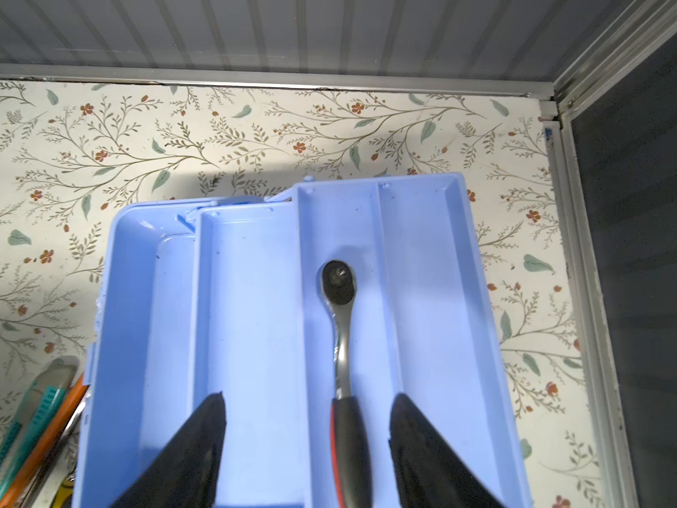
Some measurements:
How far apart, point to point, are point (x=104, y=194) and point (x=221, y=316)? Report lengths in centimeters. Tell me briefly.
The Euclidean distance from point (x=104, y=194) to point (x=221, y=316) measures 24.6 cm.

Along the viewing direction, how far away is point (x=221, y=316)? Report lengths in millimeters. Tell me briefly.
Along the camera's viewing axis, point (x=221, y=316) is 230 mm out.

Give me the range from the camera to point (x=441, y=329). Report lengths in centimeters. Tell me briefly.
The camera sees point (x=441, y=329) at a depth of 20.6 cm.

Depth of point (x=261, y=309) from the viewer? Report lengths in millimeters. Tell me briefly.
The distance from the camera to point (x=261, y=309) is 233 mm.

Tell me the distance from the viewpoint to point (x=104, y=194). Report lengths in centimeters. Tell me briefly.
The camera is separated from point (x=104, y=194) by 32.4 cm.

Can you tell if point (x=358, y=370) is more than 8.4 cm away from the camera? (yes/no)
yes

